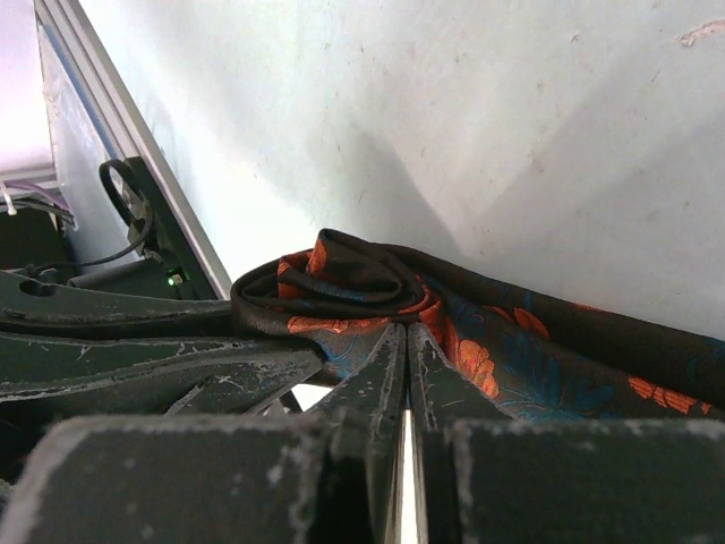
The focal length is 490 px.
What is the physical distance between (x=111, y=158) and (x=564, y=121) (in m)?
0.378

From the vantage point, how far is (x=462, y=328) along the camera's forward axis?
0.141 m

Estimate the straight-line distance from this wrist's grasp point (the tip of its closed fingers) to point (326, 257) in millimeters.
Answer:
33

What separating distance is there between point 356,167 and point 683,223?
0.109 metres

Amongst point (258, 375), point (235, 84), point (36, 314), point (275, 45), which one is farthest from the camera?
point (235, 84)

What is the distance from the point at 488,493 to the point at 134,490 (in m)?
0.024

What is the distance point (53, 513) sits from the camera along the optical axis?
3.3 cm

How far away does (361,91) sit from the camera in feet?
0.531

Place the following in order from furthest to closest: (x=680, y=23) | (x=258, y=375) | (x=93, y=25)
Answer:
(x=93, y=25) → (x=258, y=375) → (x=680, y=23)

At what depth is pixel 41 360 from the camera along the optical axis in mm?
129

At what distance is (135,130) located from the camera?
351mm

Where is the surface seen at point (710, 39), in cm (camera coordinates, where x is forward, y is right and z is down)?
(8.4, 6.5, -4.3)

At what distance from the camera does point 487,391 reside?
8.8cm

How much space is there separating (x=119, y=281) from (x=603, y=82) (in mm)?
290

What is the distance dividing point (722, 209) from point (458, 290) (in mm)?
73

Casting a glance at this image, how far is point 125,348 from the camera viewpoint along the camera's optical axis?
0.464 feet

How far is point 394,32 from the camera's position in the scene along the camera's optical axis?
0.143m

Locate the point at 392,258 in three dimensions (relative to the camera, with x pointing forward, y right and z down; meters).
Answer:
(0.153, 0.010, -0.004)

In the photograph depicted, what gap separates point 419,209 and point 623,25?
0.254ft

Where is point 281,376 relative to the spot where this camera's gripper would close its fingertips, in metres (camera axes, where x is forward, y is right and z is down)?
(0.016, -0.040, 0.017)

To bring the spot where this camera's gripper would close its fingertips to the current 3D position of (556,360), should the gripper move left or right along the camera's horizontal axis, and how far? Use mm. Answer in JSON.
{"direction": "right", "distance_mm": 35}

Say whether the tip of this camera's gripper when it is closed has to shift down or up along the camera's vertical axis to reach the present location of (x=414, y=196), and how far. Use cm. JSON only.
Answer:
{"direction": "up", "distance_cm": 4.2}

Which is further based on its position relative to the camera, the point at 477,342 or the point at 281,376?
the point at 281,376

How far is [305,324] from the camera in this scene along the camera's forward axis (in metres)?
0.148

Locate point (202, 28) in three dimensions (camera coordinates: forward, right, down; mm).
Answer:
(234, -74, -113)

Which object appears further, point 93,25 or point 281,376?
point 93,25

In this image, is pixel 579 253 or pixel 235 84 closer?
pixel 579 253
